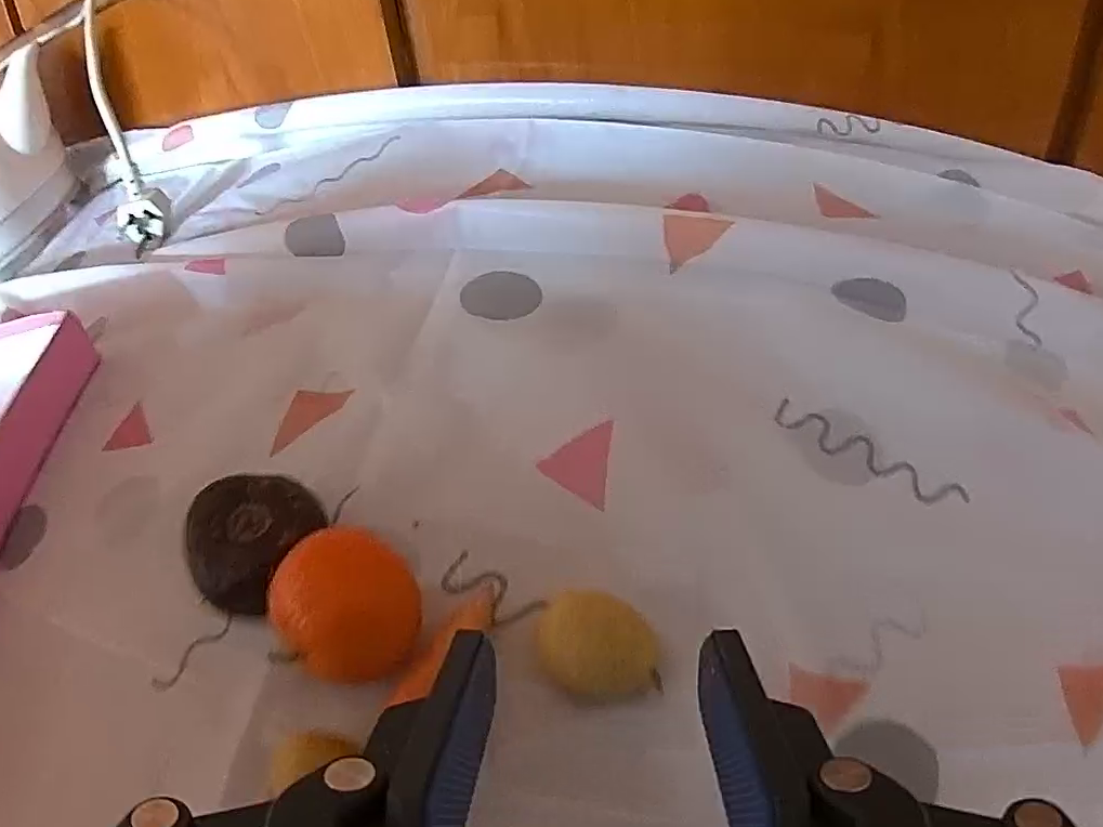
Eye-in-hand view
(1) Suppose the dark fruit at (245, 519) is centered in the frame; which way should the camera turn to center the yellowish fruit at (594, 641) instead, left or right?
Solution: right
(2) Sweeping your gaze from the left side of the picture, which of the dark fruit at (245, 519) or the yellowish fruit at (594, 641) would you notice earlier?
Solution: the dark fruit
